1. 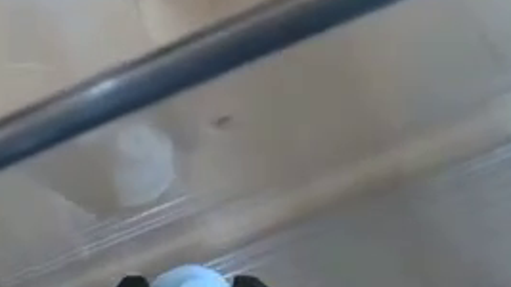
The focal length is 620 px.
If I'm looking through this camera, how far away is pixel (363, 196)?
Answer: 14.9 centimeters.
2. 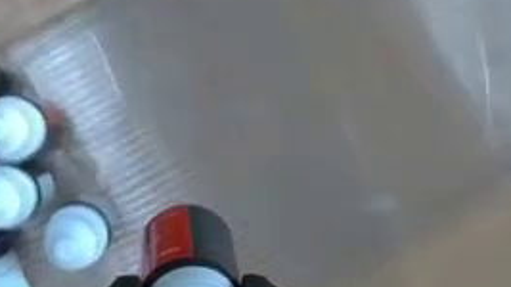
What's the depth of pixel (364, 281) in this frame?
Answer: 22.2 centimeters.
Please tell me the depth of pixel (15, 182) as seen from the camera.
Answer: 16.7 centimeters.
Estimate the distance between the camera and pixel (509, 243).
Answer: 22.9 centimeters.
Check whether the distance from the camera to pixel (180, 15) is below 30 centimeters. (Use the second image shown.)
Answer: Yes.
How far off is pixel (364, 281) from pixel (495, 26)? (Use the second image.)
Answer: 9.4 centimeters.
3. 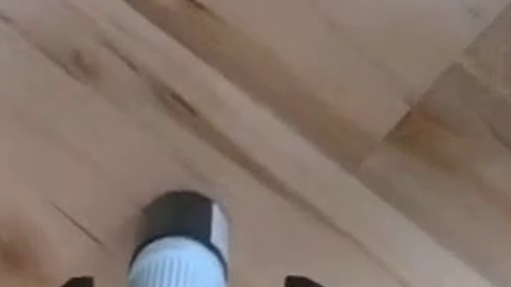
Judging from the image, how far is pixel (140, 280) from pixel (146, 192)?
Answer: 3.4 centimeters.
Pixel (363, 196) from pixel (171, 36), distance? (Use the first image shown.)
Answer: 5.8 centimeters.
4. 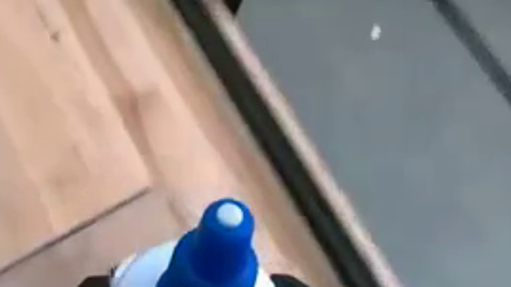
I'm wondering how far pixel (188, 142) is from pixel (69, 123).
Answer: 9.7 centimeters.
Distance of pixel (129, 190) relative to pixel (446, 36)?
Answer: 170.6 centimeters.
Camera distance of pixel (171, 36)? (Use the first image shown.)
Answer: 15.1 centimeters.
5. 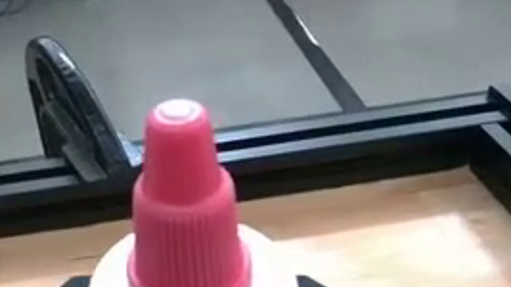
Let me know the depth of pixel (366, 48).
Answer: 219.1 centimeters.
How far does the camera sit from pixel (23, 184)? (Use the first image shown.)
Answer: 14.5 centimeters.
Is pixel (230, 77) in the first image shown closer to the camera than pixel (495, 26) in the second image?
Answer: Yes.
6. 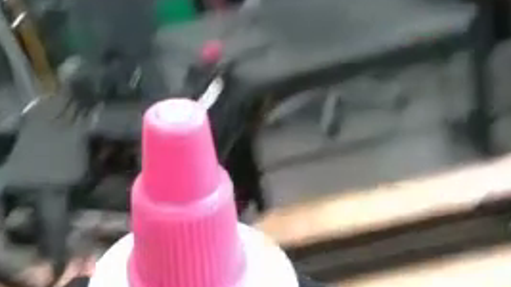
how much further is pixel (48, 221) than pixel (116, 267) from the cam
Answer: 36.7 centimeters.
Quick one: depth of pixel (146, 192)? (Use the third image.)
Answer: 13.3 centimeters.
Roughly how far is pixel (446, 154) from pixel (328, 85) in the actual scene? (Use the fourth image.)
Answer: 36.7 centimeters.
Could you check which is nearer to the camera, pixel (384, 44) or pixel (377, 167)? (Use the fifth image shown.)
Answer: Pixel (377, 167).
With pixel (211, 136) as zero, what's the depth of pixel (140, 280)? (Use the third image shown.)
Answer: -2.9 centimeters.
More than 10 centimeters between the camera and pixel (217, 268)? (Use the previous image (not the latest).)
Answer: No.
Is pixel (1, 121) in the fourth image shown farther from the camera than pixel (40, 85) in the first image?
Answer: Yes.
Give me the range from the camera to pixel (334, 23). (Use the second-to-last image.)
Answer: 235.4 centimeters.
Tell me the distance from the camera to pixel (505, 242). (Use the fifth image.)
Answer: 22.6 centimeters.
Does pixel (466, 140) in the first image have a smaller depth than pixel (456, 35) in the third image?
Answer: No.
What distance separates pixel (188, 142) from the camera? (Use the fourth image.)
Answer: 50.4 centimeters.
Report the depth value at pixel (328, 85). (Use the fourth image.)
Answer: 176.7 centimeters.
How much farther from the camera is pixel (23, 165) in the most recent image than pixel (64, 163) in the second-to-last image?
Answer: 24.8 centimeters.
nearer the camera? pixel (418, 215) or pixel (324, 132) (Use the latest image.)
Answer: Pixel (418, 215).
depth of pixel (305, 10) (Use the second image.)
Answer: 21.6 centimeters.
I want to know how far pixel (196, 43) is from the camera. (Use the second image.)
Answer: 21.0 centimeters.
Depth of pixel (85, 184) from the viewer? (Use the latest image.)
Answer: 47.0 centimeters.
